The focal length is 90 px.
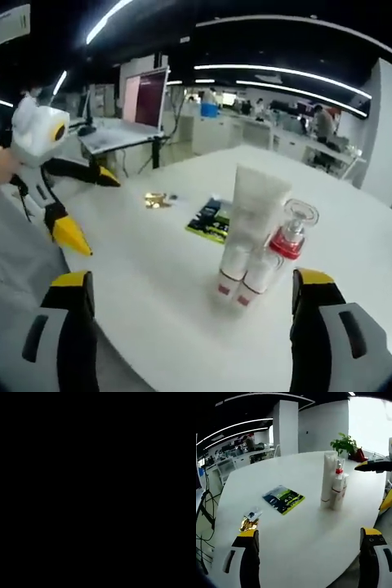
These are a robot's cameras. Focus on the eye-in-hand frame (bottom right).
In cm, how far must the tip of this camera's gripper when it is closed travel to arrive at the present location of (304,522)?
13.4

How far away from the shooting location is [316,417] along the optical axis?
228.4 cm

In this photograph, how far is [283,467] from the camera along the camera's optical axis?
0.68 m

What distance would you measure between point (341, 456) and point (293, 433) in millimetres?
2377

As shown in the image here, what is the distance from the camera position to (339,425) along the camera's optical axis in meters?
1.81

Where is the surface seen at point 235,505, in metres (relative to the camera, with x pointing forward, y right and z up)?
(0.337, -0.278, -0.068)

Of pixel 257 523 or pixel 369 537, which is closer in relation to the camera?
pixel 369 537

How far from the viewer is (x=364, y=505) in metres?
0.26

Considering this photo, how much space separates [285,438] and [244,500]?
2820mm

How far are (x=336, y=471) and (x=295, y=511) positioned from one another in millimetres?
190

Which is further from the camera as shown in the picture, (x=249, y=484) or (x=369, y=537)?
(x=249, y=484)

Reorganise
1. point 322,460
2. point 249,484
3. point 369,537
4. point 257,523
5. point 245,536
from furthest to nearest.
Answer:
point 322,460, point 249,484, point 257,523, point 245,536, point 369,537

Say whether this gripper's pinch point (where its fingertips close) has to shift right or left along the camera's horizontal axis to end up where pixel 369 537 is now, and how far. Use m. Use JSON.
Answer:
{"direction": "right", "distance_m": 0.062}

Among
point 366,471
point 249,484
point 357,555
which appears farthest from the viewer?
point 249,484

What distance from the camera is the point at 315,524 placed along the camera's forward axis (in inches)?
9.31

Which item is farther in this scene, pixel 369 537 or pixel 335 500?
pixel 335 500

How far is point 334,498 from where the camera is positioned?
0.801ft

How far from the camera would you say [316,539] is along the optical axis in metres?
0.20

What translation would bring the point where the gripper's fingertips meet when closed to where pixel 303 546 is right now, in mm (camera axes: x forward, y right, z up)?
(61, 1, -91)

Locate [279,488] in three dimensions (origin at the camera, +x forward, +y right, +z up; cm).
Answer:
(41.8, -6.9, 0.9)

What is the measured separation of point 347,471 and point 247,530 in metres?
0.70

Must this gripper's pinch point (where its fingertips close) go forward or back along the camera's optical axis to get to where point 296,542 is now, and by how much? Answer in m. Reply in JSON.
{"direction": "forward", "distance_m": 0.072}

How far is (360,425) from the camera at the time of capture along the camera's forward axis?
1.31m

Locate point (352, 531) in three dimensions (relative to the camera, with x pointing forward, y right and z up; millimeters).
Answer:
(190, 165, -123)

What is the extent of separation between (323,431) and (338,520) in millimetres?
3092

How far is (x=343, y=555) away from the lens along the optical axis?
0.14m

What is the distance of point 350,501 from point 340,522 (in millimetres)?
127
